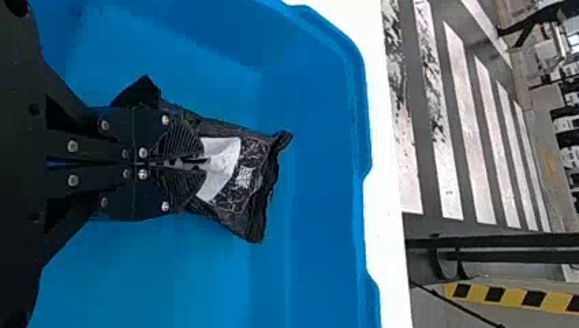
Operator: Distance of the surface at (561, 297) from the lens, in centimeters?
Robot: 157.8cm.
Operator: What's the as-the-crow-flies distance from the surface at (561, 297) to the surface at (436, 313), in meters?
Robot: Looks like 0.635m.
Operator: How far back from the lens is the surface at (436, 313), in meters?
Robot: Roughly 1.776m.
